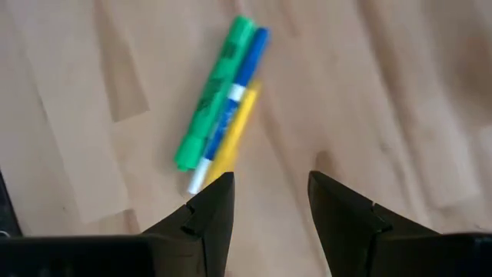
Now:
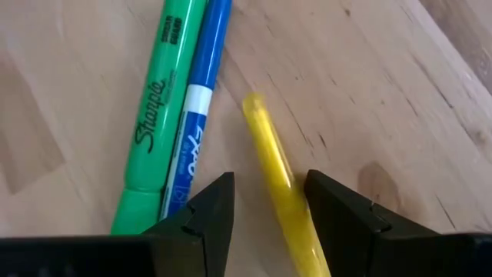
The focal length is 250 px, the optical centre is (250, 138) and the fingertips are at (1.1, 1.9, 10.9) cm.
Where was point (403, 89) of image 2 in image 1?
[350, 113]
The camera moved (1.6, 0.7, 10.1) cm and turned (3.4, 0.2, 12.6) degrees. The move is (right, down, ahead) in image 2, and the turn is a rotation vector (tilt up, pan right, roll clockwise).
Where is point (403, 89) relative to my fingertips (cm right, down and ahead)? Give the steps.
In image 1: (350, 113)
Lens distortion: small
Without the rotation = (350, 113) rotated by (-3.4, -0.2, -12.6) degrees = (342, 107)
Parallax in x = 342 - 403 = -61 px
Pixels from centre = 342 - 250 = 92 px
Depth = (focal length * move right - pixels from centre * move ahead) / parallax = (250 * 1.6 - 92 * 10.1) / (-61) = (400 - 929.2) / (-61) = -529.2 / (-61) = 8.7 cm
Right of the camera = (x - centre x) * depth / focal length = (403 - 250) * 8.7 / 250 = 5.3 cm
Down from the camera = (y - centre y) * depth / focal length = (89 - 138) * 8.7 / 250 = -1.7 cm
Offset = (right, down, depth) - fingertips = (5.3, -1.7, 8.7) - (1.1, 1.9, 10.9) = (4.2, -3.6, -2.2) cm
Is that point where the fingertips would close? no
